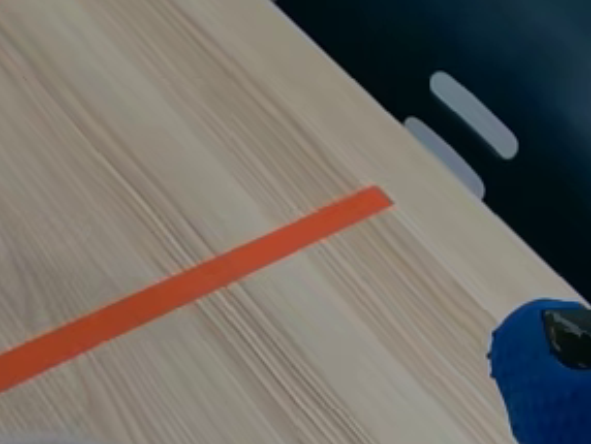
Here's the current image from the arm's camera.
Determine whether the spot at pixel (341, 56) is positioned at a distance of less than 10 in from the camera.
Nope
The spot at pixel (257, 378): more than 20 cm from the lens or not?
Yep
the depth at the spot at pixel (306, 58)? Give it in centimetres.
65.2 cm
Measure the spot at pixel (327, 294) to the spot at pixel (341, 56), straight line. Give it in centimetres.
38.3 cm
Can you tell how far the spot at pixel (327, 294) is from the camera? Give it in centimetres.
49.9 cm
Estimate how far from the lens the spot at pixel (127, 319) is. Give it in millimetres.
448 mm
